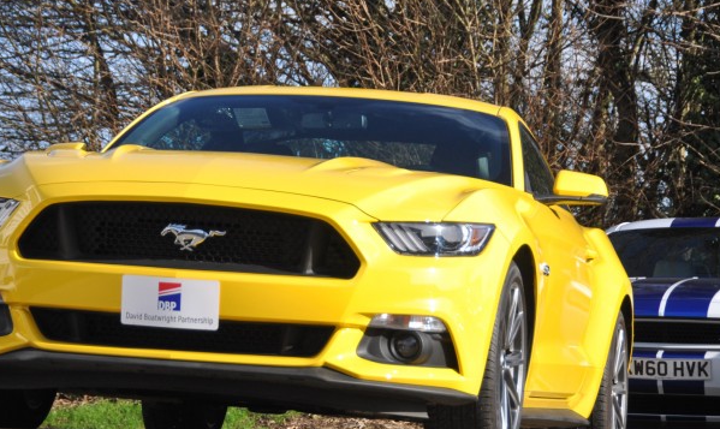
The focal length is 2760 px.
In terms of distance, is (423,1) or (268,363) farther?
(423,1)

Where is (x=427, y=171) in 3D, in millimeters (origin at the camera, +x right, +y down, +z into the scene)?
(287, -184, 11748)

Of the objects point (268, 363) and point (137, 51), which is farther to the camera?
point (137, 51)

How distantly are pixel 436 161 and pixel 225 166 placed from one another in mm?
2078

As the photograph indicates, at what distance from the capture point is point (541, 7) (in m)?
30.4

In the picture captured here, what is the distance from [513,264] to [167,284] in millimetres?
1574

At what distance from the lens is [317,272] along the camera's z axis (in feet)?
32.1

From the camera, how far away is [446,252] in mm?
9885

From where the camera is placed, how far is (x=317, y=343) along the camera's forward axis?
31.9ft

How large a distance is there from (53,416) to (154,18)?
4.29 m

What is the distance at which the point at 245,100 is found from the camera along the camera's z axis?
12.9 m

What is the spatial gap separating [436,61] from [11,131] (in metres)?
5.44

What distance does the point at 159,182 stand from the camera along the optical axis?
10.0m

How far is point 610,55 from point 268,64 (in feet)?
14.1

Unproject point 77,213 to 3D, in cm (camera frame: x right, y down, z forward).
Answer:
(-103, 0, 1009)

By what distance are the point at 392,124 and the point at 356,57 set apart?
625 inches

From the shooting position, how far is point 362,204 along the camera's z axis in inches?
388

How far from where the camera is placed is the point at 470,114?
1315 cm

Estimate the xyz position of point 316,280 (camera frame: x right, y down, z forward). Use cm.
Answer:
(-15, 23, 963)

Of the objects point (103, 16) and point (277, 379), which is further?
point (103, 16)

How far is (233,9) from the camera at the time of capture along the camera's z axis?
1150 inches
